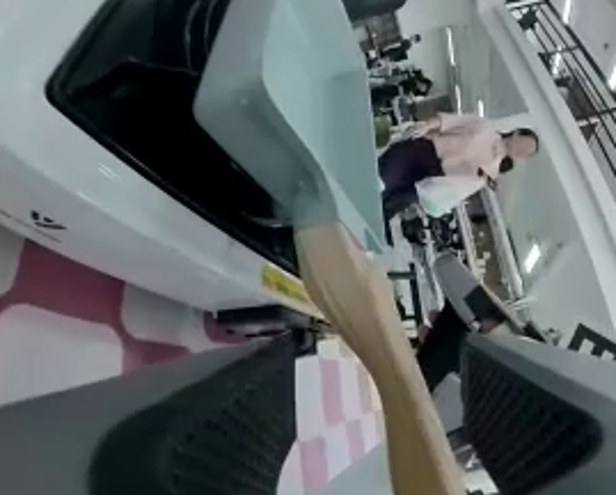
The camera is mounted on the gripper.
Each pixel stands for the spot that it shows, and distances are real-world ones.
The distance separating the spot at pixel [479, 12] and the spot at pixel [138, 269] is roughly 622 centimeters.
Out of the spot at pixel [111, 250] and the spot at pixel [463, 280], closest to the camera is the spot at pixel [111, 250].
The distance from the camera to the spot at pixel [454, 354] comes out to 31 centimeters.
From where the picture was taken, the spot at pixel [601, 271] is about 285 centimeters away.
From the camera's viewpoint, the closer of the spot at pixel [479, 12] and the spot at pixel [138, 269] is the spot at pixel [138, 269].
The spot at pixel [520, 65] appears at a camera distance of 378 centimeters.
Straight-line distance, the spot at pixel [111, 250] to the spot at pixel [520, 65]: 535 centimeters.
